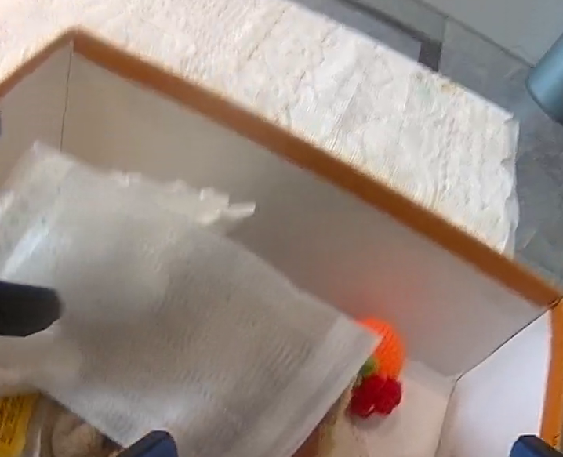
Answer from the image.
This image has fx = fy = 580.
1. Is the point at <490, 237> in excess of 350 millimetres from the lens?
yes
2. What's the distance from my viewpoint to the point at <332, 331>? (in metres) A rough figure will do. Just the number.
0.21
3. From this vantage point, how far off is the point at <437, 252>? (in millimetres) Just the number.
287
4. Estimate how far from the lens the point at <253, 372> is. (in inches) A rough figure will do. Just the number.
8
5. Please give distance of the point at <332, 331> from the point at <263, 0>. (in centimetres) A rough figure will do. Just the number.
45
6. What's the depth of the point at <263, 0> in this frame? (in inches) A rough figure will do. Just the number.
22
